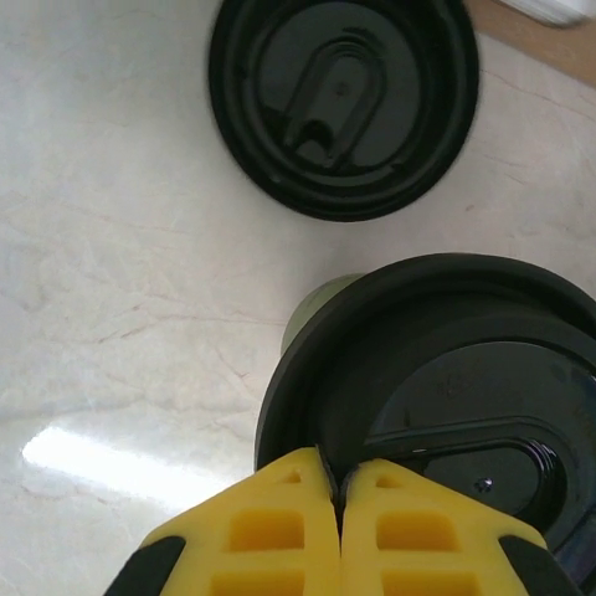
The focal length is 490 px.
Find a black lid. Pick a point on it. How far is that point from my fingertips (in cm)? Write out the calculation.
Where the fingertips would meet: pixel (342, 484), depth ≈ 9.3 cm
Black lid: pixel (343, 99), depth ≈ 17.3 cm
Forward = object depth - fingertip depth = 17.3 - 9.3 = 8.0 cm
Right of the fingertips ≈ 0.1 cm
Down from the fingertips ≈ -10.6 cm
Straight-line distance = sqrt(forward^2 + right^2 + down^2) = sqrt(8.0^2 + 0.1^2 + (-10.6)^2) = 13.3 cm
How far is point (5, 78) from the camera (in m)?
0.170
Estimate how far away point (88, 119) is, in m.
0.177
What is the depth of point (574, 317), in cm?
10.1
